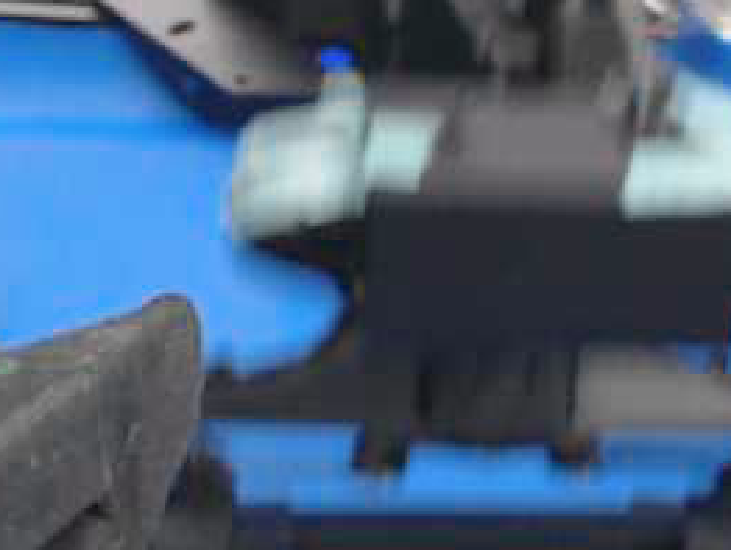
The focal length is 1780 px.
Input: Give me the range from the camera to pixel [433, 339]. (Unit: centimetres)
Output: about 27.3 centimetres
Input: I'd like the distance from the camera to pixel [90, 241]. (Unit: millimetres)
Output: about 619 millimetres
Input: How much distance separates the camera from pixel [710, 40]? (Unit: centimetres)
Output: about 68.1 centimetres
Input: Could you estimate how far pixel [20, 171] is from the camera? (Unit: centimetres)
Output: about 64.3 centimetres
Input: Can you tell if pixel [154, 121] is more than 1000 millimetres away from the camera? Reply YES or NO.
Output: NO
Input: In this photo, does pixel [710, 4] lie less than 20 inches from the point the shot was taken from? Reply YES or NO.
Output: NO
